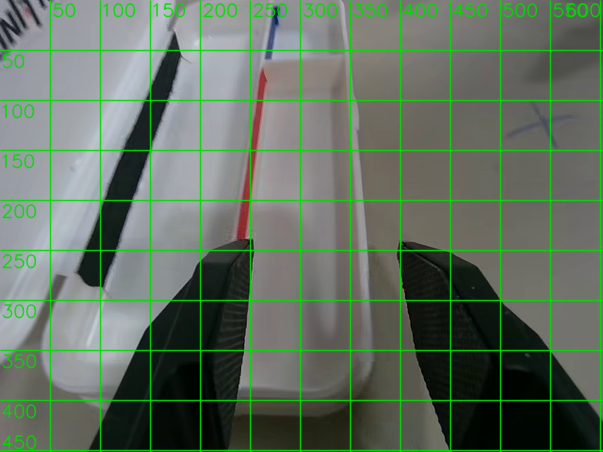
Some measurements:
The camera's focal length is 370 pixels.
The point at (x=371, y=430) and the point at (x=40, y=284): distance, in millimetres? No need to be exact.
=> It's about 111 millimeters.
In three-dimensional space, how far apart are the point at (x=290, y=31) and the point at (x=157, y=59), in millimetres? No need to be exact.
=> Estimated: 76 millimeters.
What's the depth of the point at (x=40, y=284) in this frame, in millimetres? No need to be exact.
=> Roughly 117 millimeters from the viewpoint.
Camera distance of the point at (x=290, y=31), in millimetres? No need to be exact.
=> 211 millimeters.
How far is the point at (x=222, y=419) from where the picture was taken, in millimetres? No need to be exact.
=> 64 millimeters, roughly.
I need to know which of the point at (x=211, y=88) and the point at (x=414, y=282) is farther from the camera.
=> The point at (x=211, y=88).
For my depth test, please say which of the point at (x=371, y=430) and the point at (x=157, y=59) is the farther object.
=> The point at (x=157, y=59) is the more distant one.
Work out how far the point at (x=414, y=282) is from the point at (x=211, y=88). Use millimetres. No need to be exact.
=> It comes to 156 millimeters.
